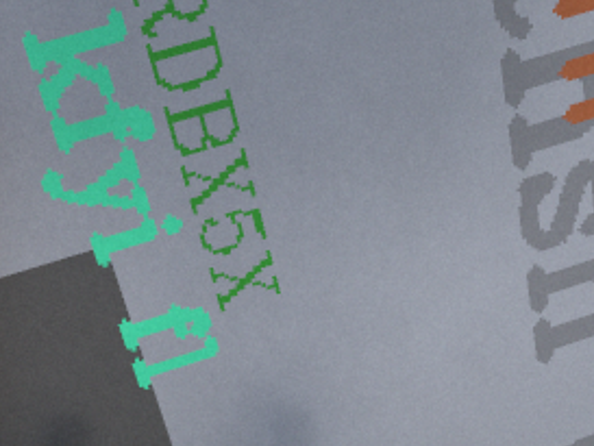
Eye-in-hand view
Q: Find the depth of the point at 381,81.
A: 11.7 cm
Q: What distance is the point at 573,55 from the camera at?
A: 12.2 cm
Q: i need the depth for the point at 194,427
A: 12.7 cm
